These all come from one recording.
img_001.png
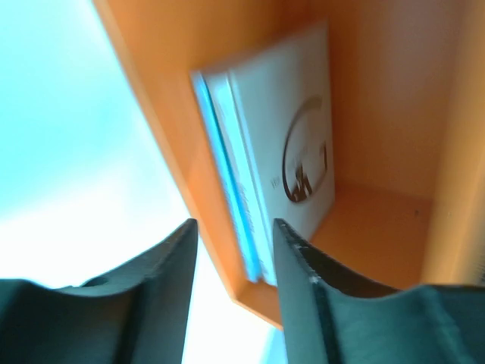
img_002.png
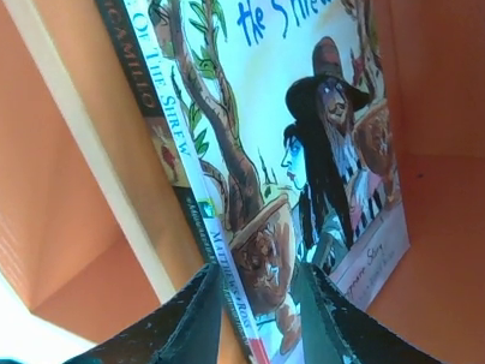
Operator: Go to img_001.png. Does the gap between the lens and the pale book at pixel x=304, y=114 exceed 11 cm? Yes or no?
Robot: yes
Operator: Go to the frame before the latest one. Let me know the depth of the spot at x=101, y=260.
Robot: The camera is 20 cm from the spot at x=101, y=260.
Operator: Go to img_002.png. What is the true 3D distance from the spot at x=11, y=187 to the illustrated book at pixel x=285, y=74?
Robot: They're about 21 cm apart.
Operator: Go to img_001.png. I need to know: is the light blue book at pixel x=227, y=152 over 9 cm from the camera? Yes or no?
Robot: yes
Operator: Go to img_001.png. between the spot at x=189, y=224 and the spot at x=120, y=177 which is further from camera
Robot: The spot at x=120, y=177 is farther.
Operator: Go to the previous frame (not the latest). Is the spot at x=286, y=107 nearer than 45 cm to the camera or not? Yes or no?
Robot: yes
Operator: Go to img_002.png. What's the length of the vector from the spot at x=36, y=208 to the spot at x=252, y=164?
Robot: Best guess: 21 cm.
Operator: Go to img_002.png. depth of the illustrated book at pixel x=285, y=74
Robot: 17 cm.
